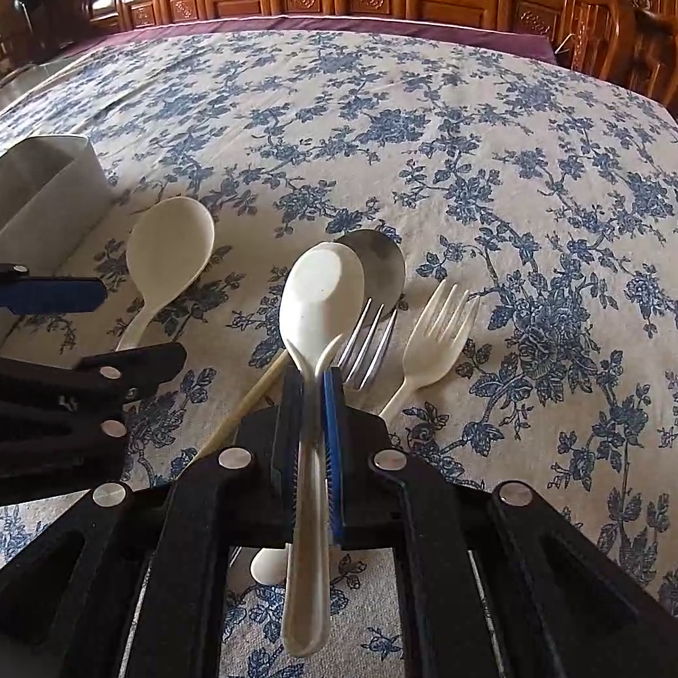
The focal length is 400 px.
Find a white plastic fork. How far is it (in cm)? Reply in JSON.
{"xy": [435, 338], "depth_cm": 18.1}
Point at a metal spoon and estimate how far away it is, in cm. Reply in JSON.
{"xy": [379, 257], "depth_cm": 19.8}
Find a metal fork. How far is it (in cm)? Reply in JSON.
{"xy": [366, 344], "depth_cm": 18.4}
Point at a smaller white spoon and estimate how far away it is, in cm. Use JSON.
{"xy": [324, 290], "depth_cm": 14.0}
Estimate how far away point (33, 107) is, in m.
0.504
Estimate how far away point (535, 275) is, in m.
0.202
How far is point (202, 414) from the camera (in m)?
0.169
